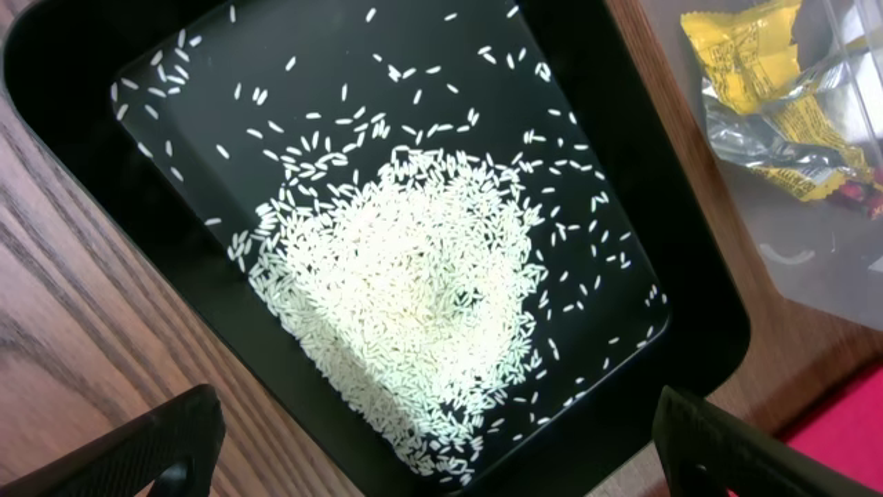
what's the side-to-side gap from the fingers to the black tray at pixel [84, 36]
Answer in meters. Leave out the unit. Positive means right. -0.116
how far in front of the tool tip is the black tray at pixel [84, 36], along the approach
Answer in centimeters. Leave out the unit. 9.0
